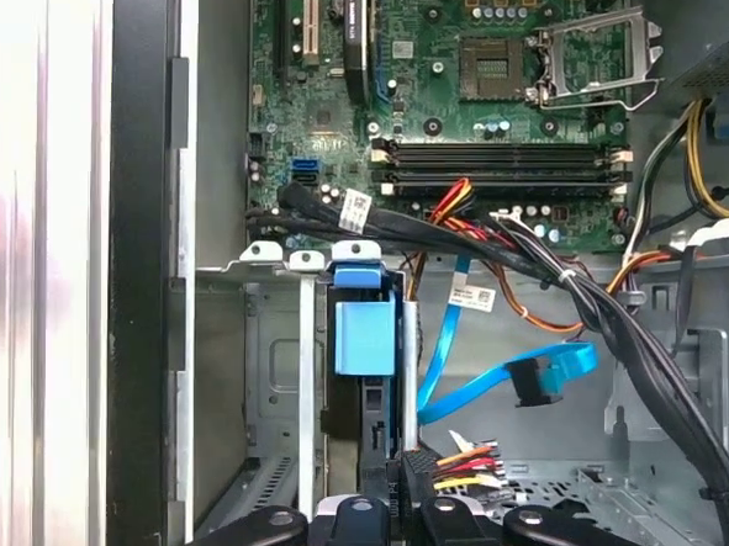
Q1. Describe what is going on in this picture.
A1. The view looks down into an open desktop computer case with a green circuit board at the top. Bundles of black and coloured wires run across the middle, and a bright blue part sits in a metal bay below the board. Dark gripper fingers reach in from the bottom edge.

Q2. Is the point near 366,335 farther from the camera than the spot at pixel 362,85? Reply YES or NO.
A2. NO

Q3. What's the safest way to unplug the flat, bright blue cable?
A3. Hold it by its connector and pull gently straight out, rather than tugging or sharply bending the cable itself.

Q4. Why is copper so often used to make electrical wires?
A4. Copper conducts electricity very well and is easy to draw into thin, flexible wires.

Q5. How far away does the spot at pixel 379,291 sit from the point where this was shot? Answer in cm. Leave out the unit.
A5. 18.4

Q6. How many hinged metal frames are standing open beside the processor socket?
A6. There is one.

